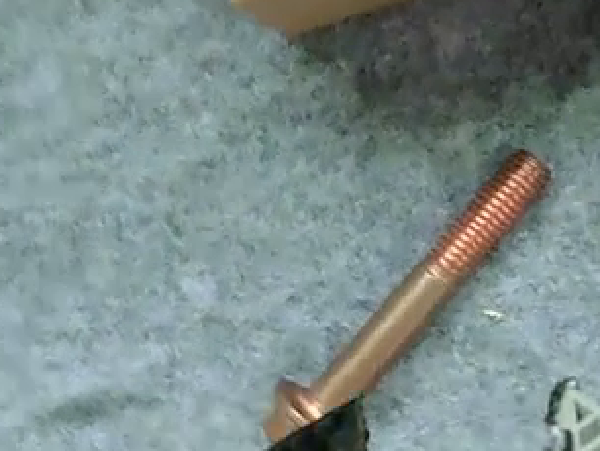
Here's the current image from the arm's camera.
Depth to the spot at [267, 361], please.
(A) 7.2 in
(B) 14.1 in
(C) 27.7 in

A

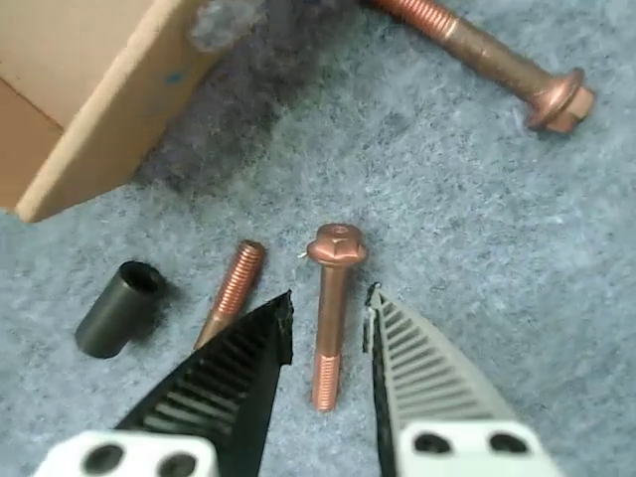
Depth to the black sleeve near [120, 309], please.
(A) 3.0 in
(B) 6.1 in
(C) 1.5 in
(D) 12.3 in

B

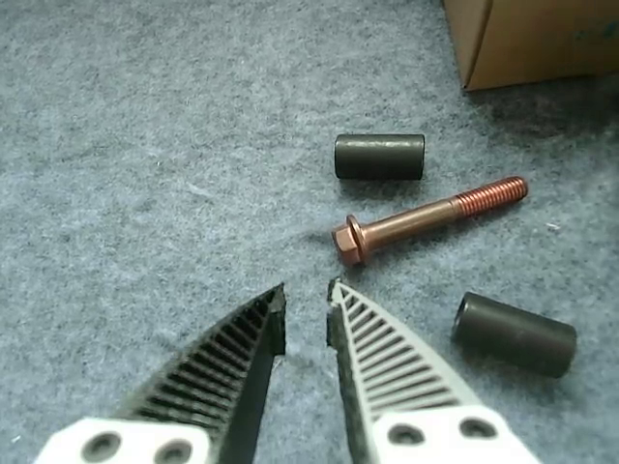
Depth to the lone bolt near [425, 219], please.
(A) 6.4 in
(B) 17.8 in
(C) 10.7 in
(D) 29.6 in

A

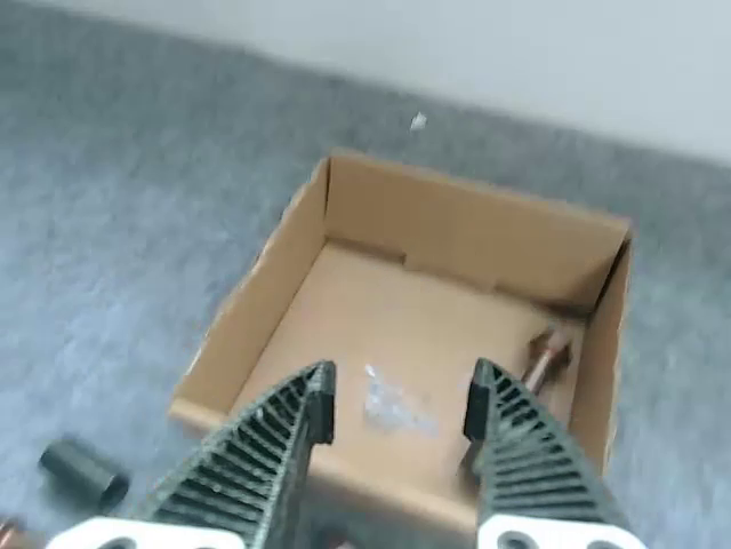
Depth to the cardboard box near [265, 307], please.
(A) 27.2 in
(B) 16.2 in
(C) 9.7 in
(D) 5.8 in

C

